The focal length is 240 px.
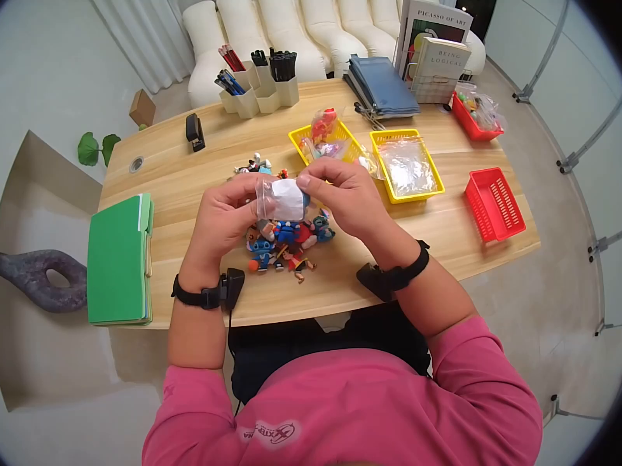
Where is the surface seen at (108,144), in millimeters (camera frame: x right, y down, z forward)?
(-1016, -455, 822)

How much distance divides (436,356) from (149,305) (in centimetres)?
54.9

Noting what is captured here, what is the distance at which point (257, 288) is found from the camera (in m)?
0.41

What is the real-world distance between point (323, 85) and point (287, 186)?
0.46 m

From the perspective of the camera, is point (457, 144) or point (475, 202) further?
point (457, 144)

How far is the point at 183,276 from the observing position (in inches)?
12.17

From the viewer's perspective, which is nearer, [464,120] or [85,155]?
[464,120]

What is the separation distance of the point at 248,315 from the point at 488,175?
59.6 centimetres

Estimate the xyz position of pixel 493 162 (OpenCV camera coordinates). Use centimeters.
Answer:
(50.2, -18.6, 48.9)

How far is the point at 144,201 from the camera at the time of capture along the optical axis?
45.6cm

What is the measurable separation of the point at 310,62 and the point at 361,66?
0.84m

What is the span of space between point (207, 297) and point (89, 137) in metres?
1.28

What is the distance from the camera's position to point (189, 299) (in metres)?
0.32

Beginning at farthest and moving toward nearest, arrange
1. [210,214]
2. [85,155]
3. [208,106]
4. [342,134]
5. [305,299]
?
[85,155], [208,106], [342,134], [305,299], [210,214]

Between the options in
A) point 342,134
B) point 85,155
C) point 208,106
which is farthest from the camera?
point 85,155

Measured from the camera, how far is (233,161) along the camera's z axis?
502 mm

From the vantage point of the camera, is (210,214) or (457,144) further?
(457,144)

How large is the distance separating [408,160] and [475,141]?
306 millimetres

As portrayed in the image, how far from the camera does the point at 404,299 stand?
35.1 centimetres

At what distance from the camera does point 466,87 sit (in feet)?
1.55

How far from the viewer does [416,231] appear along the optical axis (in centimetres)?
44.8

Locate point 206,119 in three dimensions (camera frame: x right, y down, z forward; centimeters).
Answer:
(-27.9, -31.2, 55.2)

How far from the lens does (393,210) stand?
1.508 feet
